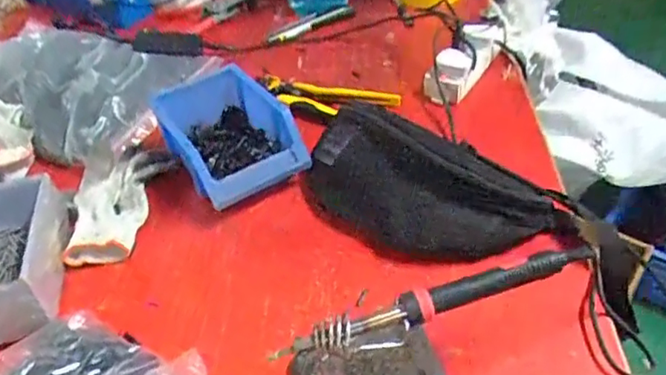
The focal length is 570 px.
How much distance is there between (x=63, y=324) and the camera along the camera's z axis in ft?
1.703

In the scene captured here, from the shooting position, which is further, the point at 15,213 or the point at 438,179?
the point at 15,213

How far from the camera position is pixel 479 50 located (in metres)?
0.801

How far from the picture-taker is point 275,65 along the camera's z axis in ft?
2.830

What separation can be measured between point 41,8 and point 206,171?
28.62 inches

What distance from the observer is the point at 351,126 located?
593 mm

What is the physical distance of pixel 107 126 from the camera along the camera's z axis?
72.1 centimetres

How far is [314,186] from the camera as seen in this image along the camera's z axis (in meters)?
0.633

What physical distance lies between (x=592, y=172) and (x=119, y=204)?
1.008 metres

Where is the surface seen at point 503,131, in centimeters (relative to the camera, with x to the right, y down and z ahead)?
(23.3, -7.7, 78.5)

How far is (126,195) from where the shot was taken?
0.646m

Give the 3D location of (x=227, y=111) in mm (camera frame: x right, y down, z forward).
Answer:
(-135, -97, 739)

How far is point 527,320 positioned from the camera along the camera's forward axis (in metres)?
0.529

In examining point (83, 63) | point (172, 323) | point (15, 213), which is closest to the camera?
point (172, 323)

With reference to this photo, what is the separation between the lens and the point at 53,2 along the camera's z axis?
1.052 metres

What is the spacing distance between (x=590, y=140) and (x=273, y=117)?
2.793 feet

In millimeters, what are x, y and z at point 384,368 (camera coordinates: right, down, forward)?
(42, 147, 467)

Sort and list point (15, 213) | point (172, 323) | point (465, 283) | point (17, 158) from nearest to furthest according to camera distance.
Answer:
point (465, 283)
point (172, 323)
point (15, 213)
point (17, 158)

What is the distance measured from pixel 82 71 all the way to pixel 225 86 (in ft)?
0.701

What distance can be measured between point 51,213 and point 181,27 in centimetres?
52.3

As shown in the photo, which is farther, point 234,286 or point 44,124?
point 44,124

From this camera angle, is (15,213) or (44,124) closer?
(15,213)

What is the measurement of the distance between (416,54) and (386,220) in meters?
0.252
